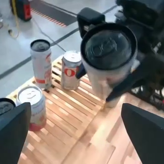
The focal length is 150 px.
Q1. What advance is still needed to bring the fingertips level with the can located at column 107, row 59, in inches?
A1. Around 2.8 in forward.

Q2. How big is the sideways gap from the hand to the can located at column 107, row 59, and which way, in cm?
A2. Roughly 4.0 cm right for the can located at column 107, row 59.

